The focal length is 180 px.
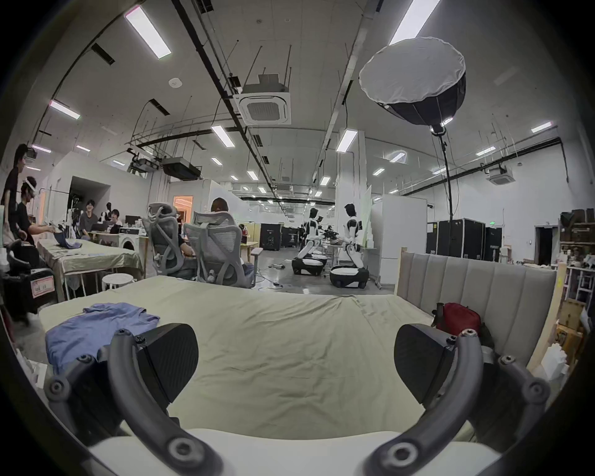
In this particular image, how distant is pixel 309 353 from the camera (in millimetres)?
543

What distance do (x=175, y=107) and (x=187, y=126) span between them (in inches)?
41.53

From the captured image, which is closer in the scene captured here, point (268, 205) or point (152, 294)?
point (152, 294)

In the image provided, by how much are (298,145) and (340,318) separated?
7.778 m

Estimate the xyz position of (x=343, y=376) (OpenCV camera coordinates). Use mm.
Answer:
(139, 420, 417)

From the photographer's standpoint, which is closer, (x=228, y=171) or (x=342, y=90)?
(x=342, y=90)

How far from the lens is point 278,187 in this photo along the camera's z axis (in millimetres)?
8459

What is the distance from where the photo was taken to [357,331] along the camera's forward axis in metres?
0.702

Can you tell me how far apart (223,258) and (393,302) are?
4.130 feet

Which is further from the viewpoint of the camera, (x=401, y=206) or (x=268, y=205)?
(x=268, y=205)

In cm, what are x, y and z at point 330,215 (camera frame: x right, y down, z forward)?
(153.2, -107.1, 805.4)

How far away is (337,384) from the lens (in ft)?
1.262

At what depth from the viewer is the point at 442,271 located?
0.732 meters

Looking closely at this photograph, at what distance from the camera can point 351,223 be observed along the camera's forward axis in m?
3.028

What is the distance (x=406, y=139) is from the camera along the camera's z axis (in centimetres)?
552.2

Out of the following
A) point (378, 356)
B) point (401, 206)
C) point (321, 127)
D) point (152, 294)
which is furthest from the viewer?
point (321, 127)

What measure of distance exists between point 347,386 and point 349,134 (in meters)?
4.552

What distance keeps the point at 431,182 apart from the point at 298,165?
655.3 centimetres

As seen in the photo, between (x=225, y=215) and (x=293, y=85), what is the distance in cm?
480.7

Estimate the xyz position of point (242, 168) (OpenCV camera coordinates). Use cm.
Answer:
(-268.0, -342.3, 796.3)

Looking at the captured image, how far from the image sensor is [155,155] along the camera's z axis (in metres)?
5.454

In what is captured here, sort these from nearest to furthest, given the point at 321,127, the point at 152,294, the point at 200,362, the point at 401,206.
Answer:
the point at 200,362 < the point at 152,294 < the point at 401,206 < the point at 321,127

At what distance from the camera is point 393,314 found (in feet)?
2.814
